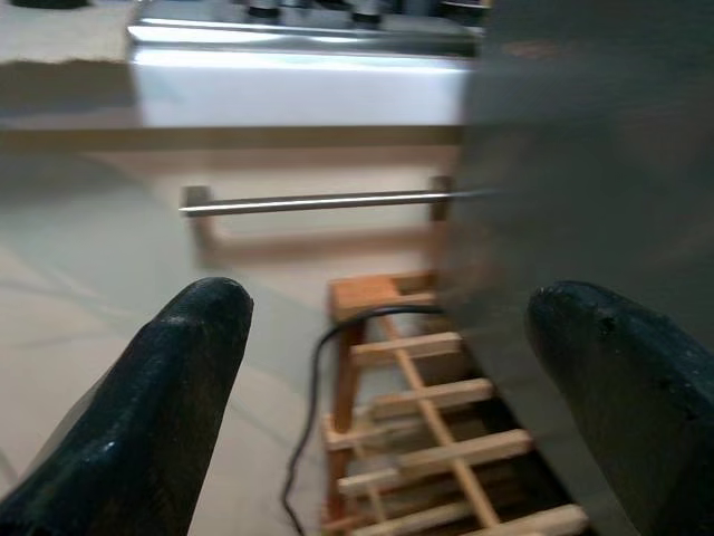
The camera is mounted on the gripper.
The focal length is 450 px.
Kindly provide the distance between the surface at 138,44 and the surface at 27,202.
~12.1 cm

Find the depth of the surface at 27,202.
~28.0 cm

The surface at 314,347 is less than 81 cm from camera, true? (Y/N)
Y

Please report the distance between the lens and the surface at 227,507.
~51.6 cm

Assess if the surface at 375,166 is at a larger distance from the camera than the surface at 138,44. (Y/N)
Y

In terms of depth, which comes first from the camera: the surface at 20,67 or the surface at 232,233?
the surface at 20,67

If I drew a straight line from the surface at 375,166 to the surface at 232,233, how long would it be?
~11.4 cm

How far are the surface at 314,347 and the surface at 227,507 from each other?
~25.8 cm

